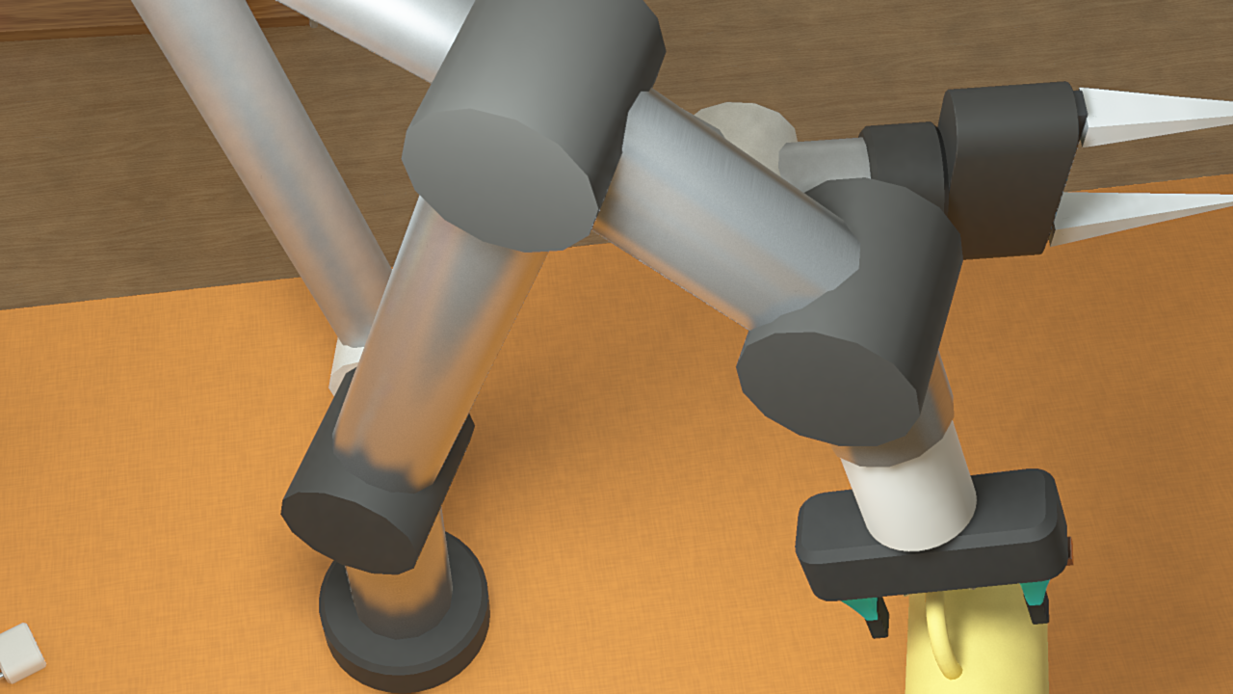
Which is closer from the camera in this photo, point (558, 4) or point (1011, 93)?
point (558, 4)

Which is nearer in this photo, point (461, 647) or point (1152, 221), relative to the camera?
point (1152, 221)

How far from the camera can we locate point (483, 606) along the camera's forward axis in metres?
1.18

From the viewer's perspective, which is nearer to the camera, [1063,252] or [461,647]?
[461,647]

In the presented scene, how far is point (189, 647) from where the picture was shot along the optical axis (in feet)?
3.93

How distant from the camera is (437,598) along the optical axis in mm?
1146

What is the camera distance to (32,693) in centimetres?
117.9

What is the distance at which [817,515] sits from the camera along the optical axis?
943mm

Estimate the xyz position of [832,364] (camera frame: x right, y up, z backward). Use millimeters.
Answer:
(93, -8, -792)

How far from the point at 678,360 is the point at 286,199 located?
14.86 inches

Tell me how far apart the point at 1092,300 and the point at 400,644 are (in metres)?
0.57

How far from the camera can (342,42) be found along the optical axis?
7.700 feet

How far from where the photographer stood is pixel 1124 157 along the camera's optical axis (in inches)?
88.42

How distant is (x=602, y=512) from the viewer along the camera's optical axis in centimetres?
125.8

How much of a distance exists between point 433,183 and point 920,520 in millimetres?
300

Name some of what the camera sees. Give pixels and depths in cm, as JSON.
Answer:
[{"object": "mug", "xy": [975, 643], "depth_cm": 97.3}]

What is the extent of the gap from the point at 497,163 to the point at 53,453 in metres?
0.68

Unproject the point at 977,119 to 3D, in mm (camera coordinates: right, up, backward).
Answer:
(185, 117, -944)
